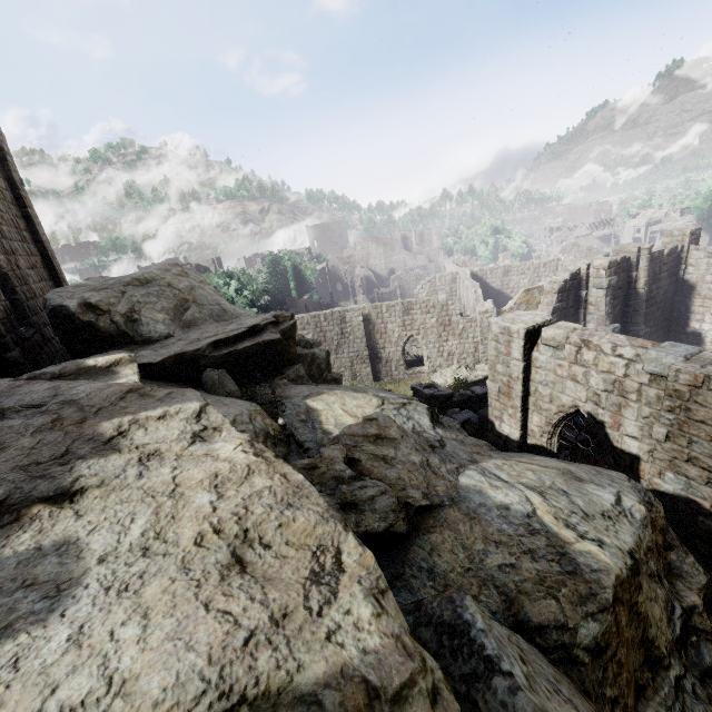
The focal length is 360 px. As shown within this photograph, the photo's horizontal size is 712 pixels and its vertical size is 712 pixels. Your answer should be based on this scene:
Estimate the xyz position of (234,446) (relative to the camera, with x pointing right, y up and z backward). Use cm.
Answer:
(-117, -87, -341)

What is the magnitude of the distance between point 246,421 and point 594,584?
536cm

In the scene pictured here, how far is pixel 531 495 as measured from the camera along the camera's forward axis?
4.88m

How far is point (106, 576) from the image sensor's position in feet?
7.07

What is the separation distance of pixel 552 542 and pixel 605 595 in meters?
0.70

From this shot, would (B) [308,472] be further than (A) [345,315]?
No

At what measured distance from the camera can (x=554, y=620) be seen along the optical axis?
351 centimetres

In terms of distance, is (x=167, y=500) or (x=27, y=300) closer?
(x=167, y=500)

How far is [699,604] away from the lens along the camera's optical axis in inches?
197

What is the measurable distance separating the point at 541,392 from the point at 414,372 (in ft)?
62.6

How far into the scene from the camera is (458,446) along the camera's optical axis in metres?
6.61

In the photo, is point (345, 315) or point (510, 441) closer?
point (510, 441)

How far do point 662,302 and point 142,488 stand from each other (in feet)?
94.6

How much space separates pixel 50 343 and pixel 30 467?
455 inches

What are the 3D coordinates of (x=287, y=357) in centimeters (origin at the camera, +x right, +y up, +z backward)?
(-238, -6, -1236)

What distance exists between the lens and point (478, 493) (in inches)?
199

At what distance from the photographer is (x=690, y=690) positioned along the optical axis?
14.2 feet

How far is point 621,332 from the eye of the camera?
21125mm

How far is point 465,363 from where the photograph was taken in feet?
94.2

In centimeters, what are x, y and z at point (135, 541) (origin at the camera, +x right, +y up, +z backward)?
(-150, -126, -242)

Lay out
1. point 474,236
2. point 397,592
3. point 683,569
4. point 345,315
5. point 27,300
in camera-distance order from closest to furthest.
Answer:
point 397,592
point 683,569
point 27,300
point 345,315
point 474,236

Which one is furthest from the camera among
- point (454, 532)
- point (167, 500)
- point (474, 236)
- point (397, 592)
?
point (474, 236)

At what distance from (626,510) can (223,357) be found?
8.86 metres
